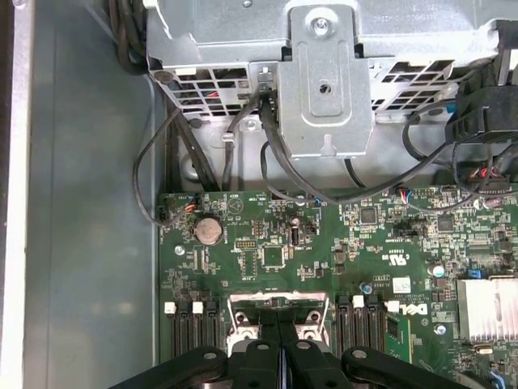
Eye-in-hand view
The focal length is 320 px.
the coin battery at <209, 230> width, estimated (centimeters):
2.1
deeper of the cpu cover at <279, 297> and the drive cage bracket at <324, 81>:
cpu cover
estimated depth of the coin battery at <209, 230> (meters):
0.243
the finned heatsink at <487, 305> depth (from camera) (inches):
9.0
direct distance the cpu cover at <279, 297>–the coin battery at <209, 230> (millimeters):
73
